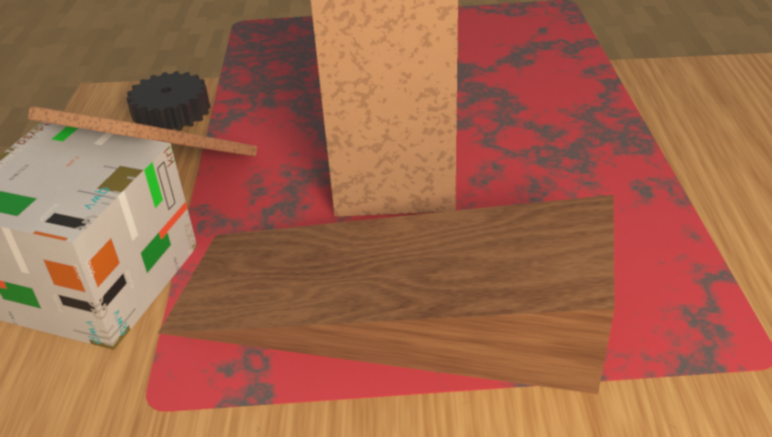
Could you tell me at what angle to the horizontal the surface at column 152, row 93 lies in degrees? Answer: 0 degrees
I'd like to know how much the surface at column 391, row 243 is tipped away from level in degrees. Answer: 14 degrees
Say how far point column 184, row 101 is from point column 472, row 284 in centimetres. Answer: 23 cm
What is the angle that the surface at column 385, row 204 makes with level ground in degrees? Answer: 90 degrees
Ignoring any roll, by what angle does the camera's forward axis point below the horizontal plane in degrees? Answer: 39 degrees
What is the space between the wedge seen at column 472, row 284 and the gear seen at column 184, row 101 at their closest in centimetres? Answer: 10 cm
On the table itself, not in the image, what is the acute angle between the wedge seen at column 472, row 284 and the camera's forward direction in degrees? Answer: 76 degrees
